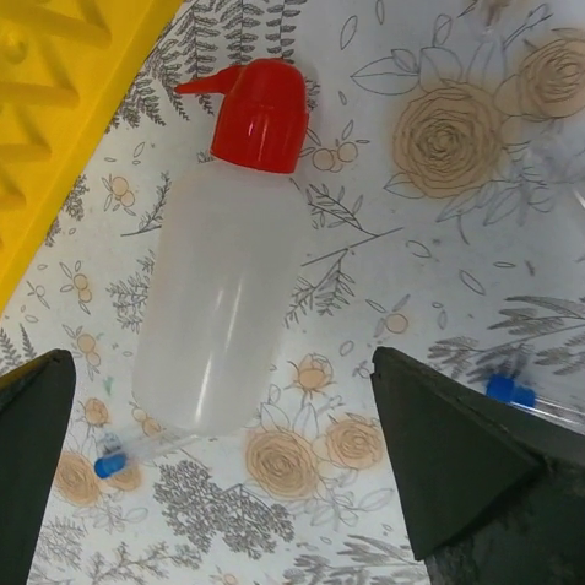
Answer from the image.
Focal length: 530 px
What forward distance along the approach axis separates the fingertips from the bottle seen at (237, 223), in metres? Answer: The bottle seen at (237, 223): 0.066 m.
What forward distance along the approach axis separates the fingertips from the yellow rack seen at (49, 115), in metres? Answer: The yellow rack seen at (49, 115): 0.151 m.
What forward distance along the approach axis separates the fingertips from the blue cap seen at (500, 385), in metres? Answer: The blue cap seen at (500, 385): 0.027 m.
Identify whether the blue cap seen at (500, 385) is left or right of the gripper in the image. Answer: I'm going with right.
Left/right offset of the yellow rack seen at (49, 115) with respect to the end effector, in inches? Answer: Approximately 3.4 in to the left.
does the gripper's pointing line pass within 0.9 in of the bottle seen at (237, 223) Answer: yes
